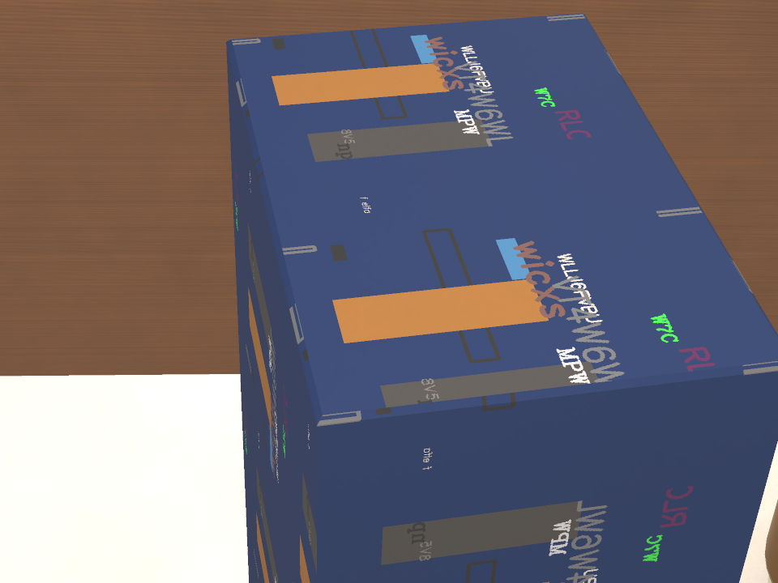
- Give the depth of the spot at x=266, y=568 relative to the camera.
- From the lens, the spot at x=266, y=568 is about 0.279 meters away.
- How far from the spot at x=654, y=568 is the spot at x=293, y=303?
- The estimated distance from the spot at x=654, y=568 to the spot at x=293, y=303 is 0.063 meters.
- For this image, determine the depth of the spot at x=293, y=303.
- From the lens, the spot at x=293, y=303 is about 0.195 meters away.
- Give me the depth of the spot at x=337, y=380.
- In camera coordinates, the spot at x=337, y=380 has a depth of 0.184 meters.
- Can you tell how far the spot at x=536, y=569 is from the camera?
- The spot at x=536, y=569 has a depth from the camera of 0.205 meters.
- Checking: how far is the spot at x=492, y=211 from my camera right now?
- The depth of the spot at x=492, y=211 is 0.212 meters.
